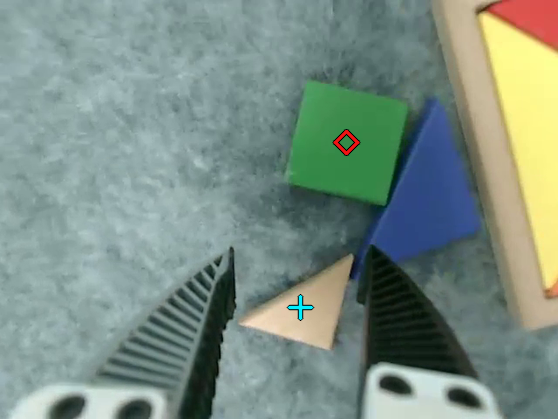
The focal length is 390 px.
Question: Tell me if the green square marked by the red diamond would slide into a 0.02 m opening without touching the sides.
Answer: No

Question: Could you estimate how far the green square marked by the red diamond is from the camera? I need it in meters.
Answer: 0.131 m

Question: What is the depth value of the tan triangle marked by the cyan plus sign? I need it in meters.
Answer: 0.139 m

